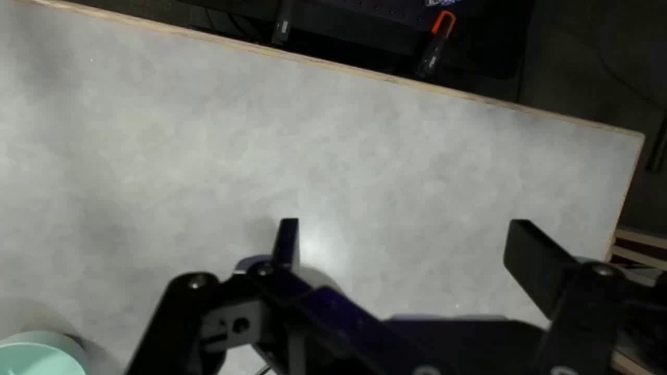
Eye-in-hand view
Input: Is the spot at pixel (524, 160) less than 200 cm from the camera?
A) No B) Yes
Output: B) Yes
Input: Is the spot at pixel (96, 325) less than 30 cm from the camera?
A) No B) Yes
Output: A) No
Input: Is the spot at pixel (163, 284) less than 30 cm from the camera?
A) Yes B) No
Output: B) No
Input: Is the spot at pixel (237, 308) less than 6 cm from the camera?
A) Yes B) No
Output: B) No
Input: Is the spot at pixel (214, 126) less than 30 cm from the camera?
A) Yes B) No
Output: B) No
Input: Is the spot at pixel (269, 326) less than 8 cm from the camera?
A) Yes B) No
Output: B) No
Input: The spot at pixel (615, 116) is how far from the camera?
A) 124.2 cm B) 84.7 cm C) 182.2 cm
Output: C) 182.2 cm
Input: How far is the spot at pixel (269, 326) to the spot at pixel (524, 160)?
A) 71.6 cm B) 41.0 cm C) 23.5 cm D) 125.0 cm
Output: A) 71.6 cm
